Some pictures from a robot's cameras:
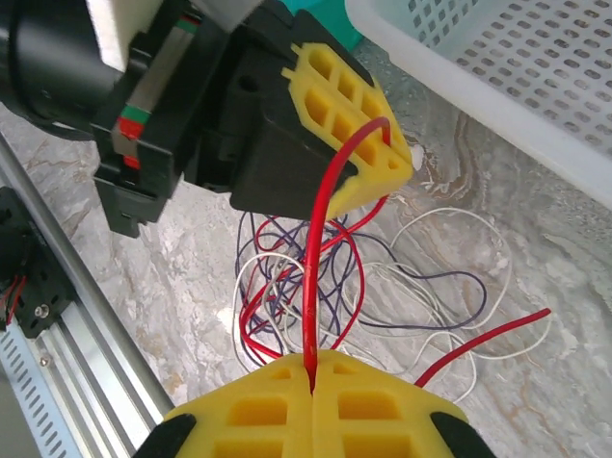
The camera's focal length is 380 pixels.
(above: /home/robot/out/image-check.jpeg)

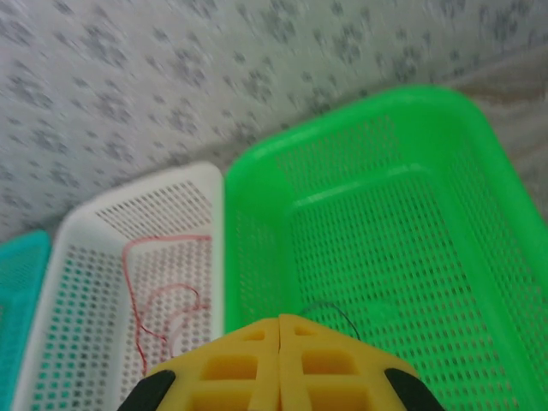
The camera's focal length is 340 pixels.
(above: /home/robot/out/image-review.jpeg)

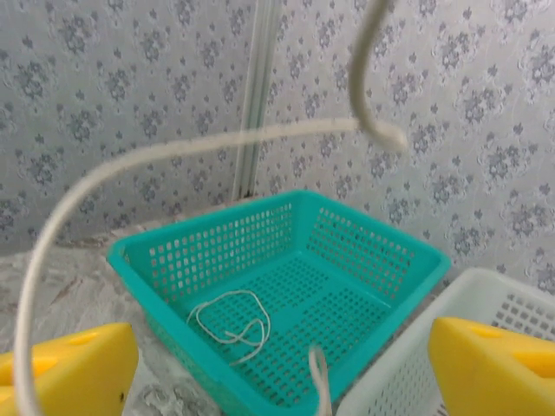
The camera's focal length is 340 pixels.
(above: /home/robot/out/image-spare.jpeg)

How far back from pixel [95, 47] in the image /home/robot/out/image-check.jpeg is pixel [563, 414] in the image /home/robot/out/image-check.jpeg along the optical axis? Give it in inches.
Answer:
4.9
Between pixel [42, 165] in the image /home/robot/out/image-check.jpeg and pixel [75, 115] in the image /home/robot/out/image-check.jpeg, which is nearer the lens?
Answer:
pixel [75, 115] in the image /home/robot/out/image-check.jpeg
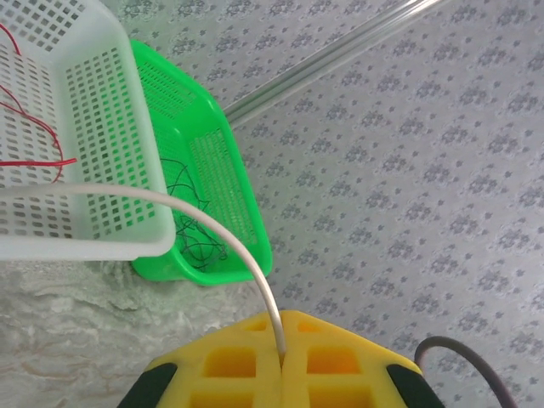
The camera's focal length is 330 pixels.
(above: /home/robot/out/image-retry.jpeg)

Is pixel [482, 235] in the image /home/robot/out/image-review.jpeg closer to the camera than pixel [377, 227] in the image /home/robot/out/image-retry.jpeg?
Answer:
yes
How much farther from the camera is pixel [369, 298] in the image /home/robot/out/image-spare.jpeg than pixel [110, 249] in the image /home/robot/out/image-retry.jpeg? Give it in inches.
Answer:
8.9
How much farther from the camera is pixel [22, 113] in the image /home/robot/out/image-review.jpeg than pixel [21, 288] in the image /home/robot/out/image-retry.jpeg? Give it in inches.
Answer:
4.0
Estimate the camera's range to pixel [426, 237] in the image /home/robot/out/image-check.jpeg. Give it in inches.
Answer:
11.0
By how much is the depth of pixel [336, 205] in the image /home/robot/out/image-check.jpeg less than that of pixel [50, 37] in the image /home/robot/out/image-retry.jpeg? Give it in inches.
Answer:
11.2
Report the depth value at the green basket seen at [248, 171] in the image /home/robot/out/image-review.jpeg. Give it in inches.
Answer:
15.0
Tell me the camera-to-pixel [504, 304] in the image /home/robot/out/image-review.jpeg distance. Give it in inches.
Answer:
11.2
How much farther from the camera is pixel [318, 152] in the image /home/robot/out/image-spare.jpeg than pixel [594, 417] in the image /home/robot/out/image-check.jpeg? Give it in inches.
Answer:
18.1
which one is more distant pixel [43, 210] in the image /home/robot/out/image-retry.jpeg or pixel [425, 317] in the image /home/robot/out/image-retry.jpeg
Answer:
pixel [425, 317] in the image /home/robot/out/image-retry.jpeg
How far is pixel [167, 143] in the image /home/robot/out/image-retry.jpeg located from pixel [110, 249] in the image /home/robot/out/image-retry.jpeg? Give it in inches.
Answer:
15.0
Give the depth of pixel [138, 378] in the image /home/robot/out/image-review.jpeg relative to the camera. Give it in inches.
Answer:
16.6
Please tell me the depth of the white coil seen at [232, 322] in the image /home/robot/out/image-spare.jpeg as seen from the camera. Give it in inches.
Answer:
16.4
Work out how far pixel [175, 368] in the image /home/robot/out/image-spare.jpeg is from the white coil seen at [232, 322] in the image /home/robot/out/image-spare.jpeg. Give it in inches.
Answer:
3.5
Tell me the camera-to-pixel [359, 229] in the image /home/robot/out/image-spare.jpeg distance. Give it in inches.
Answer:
20.6
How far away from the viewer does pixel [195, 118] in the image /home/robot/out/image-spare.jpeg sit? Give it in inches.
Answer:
26.4
